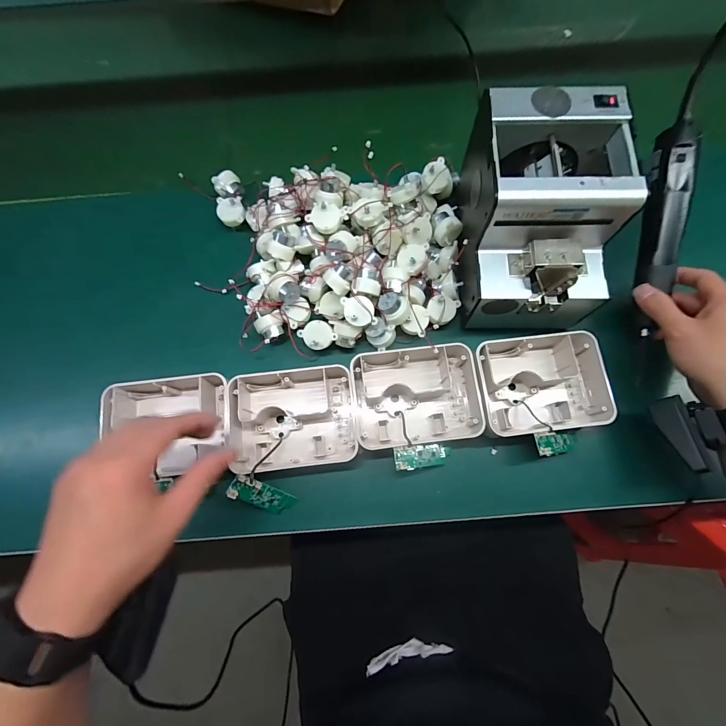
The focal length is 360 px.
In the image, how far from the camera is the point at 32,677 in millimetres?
194

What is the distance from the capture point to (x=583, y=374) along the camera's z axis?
0.39 meters

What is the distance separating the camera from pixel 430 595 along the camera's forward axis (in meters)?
0.44

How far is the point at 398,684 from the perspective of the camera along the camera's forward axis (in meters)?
0.40

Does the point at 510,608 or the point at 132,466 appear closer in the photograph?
the point at 132,466

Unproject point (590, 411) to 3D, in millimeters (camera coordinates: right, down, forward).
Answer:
(246, 53, 375)

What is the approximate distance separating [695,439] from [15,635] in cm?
50.9

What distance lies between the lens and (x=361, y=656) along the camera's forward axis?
16.04 inches

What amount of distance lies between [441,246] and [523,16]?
56.6cm

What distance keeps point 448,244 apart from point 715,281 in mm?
256

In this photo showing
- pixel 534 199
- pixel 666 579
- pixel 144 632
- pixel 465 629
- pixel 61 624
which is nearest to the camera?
pixel 61 624

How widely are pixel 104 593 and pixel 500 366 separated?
42.0cm

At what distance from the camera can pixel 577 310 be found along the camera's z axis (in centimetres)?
36.5

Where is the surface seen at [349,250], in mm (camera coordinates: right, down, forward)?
(-15, -127, 409)

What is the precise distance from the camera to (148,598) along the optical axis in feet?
0.81

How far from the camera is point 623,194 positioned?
29.1cm

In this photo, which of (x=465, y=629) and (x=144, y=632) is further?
(x=465, y=629)

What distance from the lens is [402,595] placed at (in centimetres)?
44.2

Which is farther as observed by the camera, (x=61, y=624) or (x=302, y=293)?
(x=302, y=293)

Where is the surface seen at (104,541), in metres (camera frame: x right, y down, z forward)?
(-0.155, 0.108, 0.215)

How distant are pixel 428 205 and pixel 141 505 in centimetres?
42.0

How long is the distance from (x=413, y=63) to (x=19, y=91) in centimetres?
76.7

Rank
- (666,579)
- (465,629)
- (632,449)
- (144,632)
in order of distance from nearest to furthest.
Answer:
(144,632) → (632,449) → (465,629) → (666,579)
